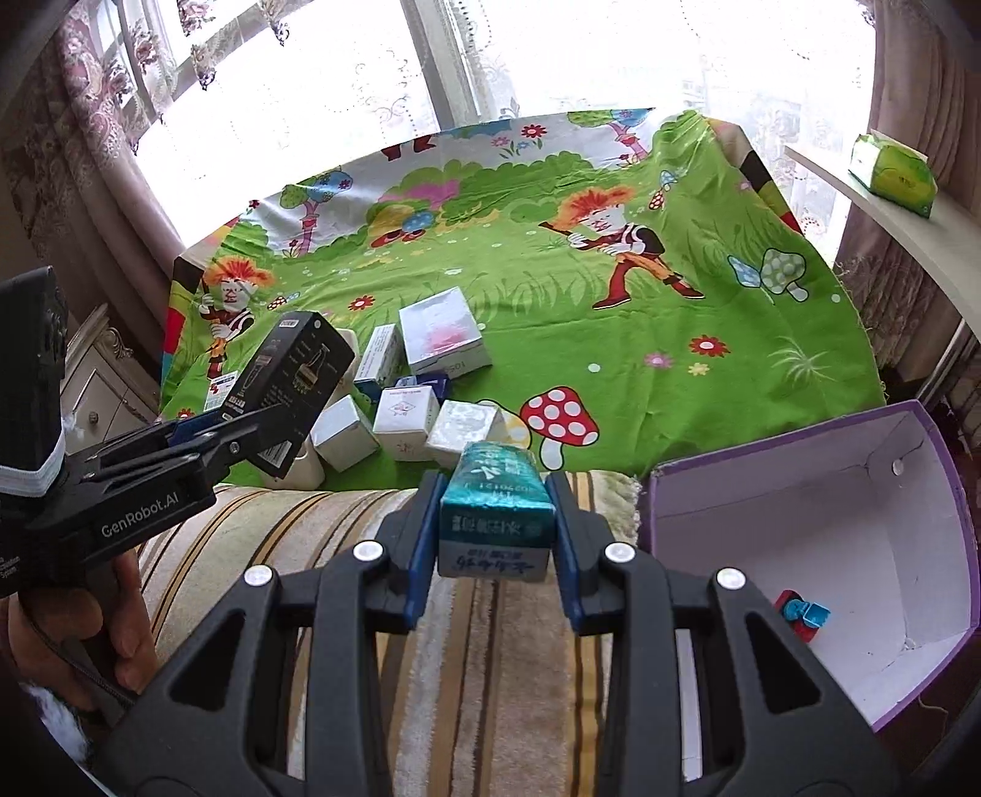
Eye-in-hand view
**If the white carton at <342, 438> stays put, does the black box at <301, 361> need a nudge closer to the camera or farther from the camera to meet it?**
Farther.

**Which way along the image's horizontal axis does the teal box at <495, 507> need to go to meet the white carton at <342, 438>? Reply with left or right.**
Left.

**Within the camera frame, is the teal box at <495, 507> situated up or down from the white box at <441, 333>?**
Down.

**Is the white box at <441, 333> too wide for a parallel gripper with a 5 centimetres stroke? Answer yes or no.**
Yes.

